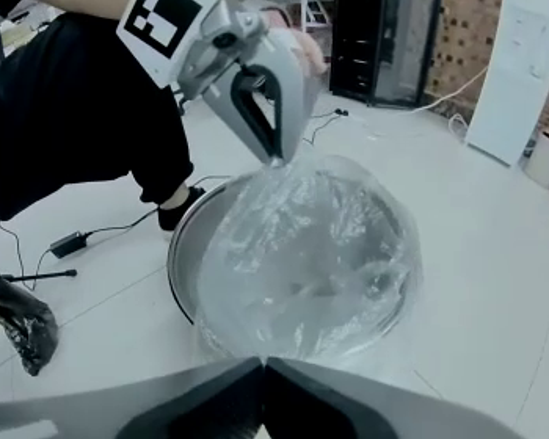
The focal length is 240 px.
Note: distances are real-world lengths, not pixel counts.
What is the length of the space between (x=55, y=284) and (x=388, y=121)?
5.482 feet

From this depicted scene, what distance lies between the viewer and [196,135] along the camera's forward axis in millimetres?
1193

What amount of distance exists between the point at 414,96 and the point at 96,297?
77.77 inches

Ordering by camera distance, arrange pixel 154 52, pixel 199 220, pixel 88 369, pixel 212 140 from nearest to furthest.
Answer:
pixel 154 52 → pixel 199 220 → pixel 88 369 → pixel 212 140

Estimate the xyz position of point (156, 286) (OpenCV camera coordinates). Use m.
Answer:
(-0.296, 0.163, 0.536)

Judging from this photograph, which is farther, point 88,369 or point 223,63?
point 88,369

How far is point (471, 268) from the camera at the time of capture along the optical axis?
52.1 cm

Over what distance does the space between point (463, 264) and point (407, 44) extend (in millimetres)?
1426

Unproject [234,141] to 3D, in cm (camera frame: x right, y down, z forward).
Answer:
(-18.7, -37.0, 109.6)

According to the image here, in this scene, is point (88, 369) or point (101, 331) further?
point (101, 331)

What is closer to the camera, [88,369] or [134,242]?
[88,369]

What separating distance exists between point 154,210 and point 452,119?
1.687 meters

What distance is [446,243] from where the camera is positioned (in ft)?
1.930

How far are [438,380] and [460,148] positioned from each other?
116.6cm

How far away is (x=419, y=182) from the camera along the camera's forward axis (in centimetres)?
80.4

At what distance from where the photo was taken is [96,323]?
454 mm

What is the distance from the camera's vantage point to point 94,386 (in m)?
0.346

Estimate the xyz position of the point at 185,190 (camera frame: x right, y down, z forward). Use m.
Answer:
(-0.225, -0.077, 0.582)

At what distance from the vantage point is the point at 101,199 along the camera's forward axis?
829mm

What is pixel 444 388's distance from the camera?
32.9cm

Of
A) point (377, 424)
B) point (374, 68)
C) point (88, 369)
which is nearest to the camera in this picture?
point (377, 424)

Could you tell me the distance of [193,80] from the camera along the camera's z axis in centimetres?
20.0

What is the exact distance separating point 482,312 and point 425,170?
0.618 metres
